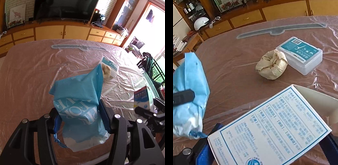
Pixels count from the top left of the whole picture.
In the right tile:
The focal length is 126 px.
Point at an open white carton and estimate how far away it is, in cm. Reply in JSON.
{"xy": [277, 118], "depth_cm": 9.0}
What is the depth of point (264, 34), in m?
0.330
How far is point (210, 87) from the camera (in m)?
0.276
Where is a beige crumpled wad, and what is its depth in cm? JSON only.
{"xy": [272, 66], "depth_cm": 22.2}
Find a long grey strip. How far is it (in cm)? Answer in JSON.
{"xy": [277, 30], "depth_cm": 32.3}
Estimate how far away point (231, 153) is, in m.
0.080
